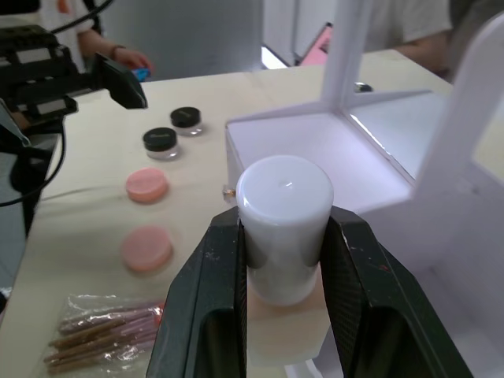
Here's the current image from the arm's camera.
For this image, determine the depth of the cap at pixel <184, 117>. Reply in plain English. Answer: 51.8 cm or so.
To pick up the cap at pixel <184, 117>, how wide is it across? Reply in plain English. Answer: I'd estimate 4.9 cm.
